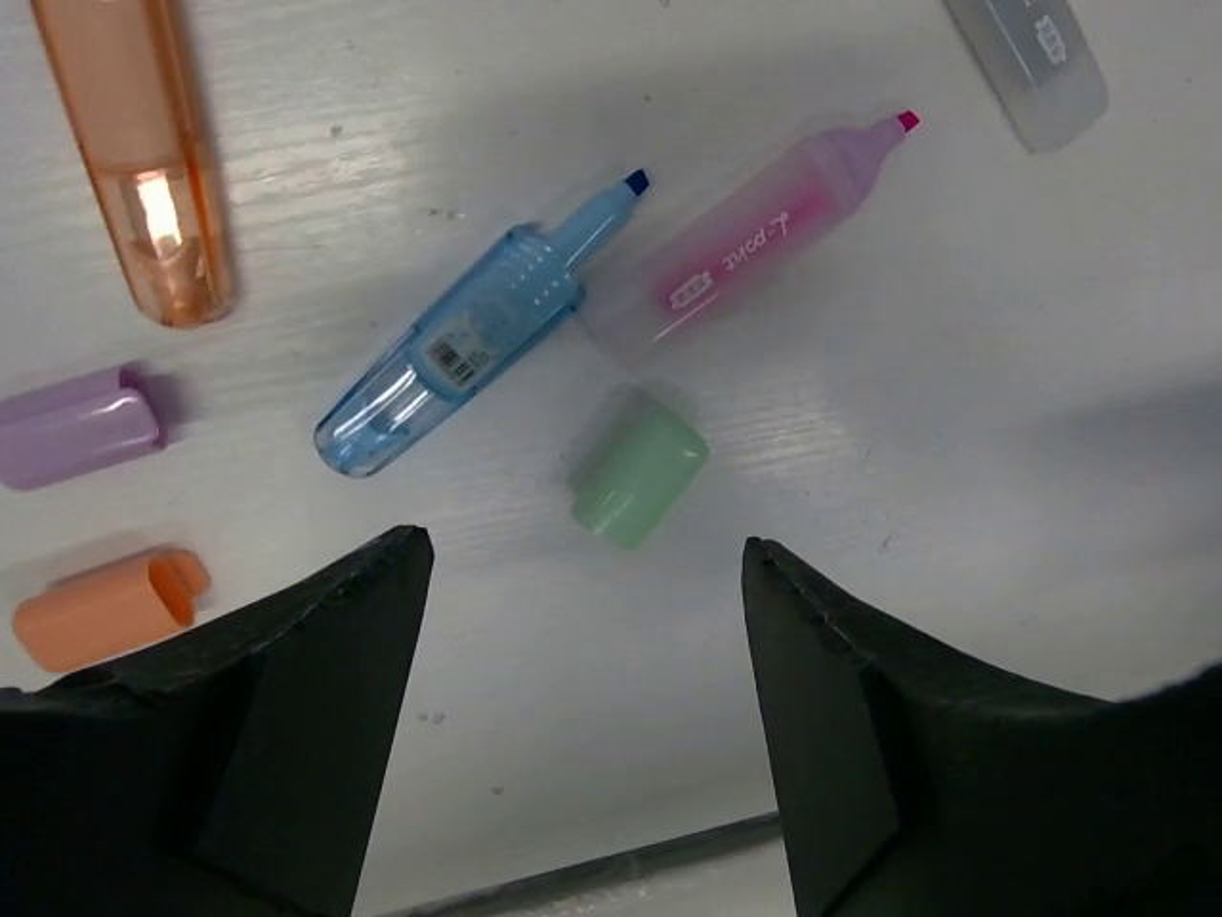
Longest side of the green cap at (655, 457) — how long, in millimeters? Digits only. 40
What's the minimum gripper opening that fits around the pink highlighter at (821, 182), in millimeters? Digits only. 22
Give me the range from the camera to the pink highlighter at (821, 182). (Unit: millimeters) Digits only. 196
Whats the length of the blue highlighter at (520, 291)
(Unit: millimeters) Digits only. 113
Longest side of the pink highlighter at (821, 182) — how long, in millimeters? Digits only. 102
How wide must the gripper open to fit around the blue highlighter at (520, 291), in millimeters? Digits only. 25
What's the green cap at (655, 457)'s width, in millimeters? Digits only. 24
